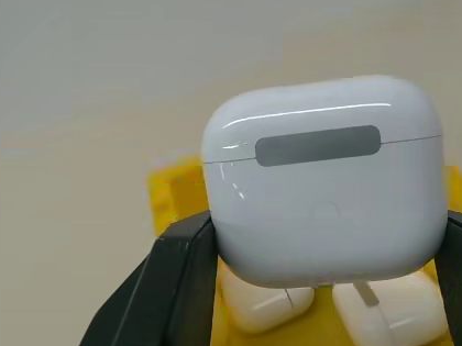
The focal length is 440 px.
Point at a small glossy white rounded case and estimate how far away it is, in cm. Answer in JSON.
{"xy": [325, 183], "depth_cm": 8.7}
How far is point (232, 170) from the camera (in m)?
0.09
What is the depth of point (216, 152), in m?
0.09
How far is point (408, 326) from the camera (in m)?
0.16
